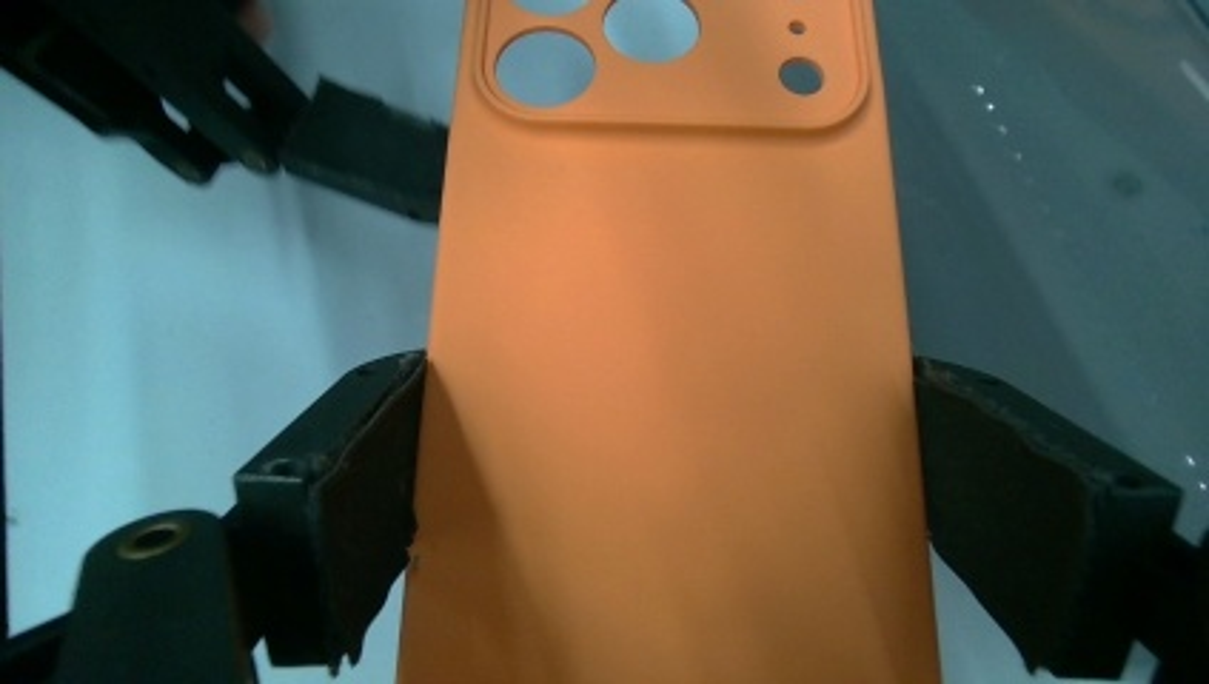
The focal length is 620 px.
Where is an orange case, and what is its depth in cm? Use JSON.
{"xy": [674, 537], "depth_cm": 7.9}
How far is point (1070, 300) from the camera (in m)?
0.167
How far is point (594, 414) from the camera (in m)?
0.082
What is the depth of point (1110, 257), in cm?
17.0
